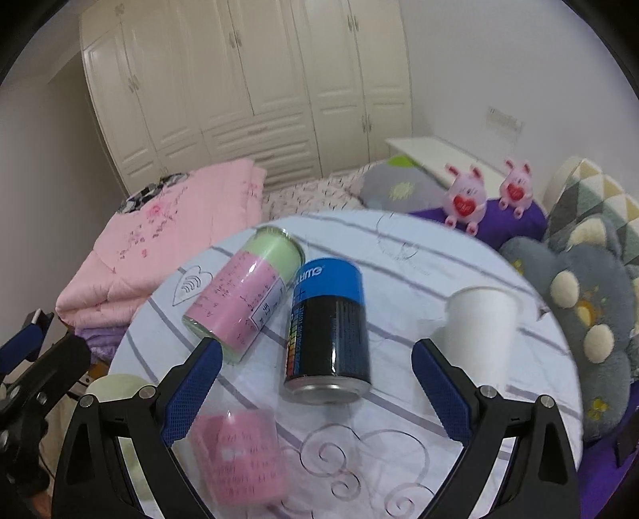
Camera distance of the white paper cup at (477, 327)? Estimated at 14.6 cm.
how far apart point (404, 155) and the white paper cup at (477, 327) roughly 128.8 cm
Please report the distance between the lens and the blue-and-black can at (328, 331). About 16.7 cm.
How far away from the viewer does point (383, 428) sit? The depth is 15.9 cm.
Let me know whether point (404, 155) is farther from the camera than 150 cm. nope
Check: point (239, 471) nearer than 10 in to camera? yep
